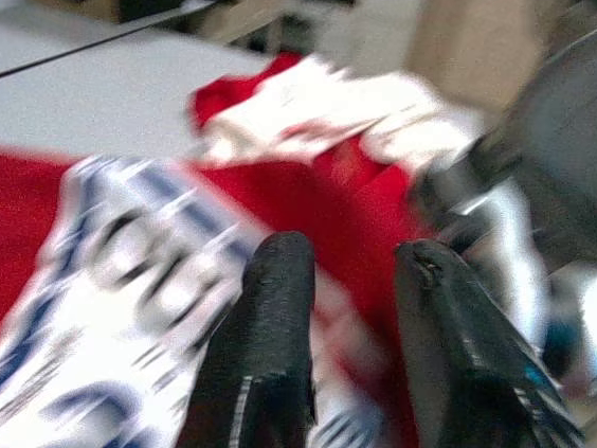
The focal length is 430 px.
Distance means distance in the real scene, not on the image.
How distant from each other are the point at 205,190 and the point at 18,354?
10.8cm

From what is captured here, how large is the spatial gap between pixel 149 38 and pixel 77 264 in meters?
0.744

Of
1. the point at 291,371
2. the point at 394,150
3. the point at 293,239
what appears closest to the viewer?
the point at 291,371

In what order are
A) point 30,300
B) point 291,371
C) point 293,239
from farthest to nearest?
1. point 30,300
2. point 293,239
3. point 291,371

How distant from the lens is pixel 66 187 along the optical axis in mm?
219

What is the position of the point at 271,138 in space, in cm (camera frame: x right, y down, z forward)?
(-2.9, -9.3, 46.5)

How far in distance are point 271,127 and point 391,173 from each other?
0.145m

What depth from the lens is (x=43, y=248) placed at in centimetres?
21.7

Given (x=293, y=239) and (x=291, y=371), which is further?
(x=293, y=239)

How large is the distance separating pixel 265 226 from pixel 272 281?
126 mm

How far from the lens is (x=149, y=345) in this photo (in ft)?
0.625

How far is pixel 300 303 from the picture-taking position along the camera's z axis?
0.071 m

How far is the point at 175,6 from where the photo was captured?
3.212 ft

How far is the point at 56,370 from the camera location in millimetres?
186

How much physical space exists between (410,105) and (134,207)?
15.32 inches

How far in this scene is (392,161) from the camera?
473mm

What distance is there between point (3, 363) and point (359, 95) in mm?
455

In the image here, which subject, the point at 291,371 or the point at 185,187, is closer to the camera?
the point at 291,371

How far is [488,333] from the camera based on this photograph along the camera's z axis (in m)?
0.062

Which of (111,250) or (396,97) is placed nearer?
(111,250)

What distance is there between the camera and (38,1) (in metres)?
0.885

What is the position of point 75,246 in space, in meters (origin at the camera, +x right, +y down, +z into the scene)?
(-0.109, 0.011, 0.214)

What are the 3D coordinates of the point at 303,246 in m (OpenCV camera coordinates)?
(0.001, 0.005, 0.090)
